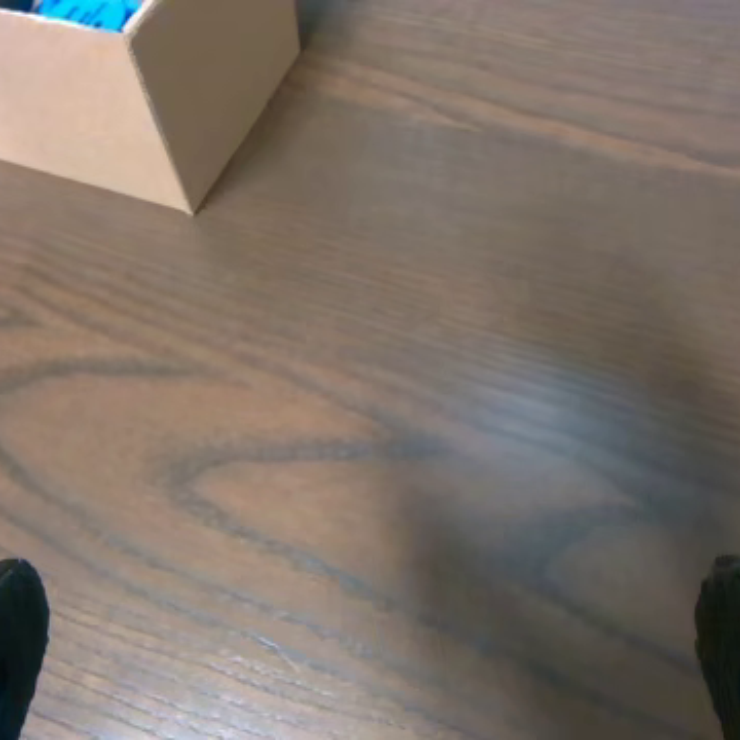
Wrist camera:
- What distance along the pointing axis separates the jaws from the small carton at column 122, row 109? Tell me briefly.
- 22.8 cm from the fingertips.
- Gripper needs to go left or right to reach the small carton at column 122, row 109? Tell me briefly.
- Going by the photo, left.
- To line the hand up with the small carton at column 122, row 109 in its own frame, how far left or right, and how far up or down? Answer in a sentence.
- Move the gripper 10.5 cm left and 5.3 cm up.
